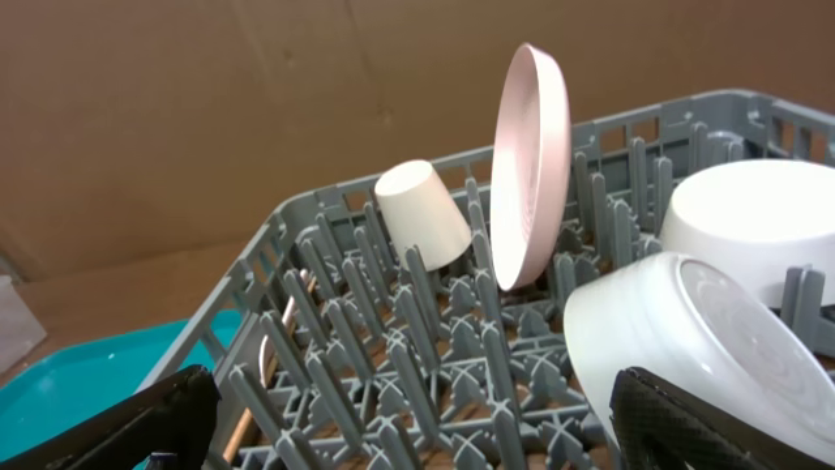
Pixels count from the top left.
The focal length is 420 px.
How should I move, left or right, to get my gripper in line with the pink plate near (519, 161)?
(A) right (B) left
A
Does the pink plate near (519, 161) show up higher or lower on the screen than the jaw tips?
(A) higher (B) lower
A
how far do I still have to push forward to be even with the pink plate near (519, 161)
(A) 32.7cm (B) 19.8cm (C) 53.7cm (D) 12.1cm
A
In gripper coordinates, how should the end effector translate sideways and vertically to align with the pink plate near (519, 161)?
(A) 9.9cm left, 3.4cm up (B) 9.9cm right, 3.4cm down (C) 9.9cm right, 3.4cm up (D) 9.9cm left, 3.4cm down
B
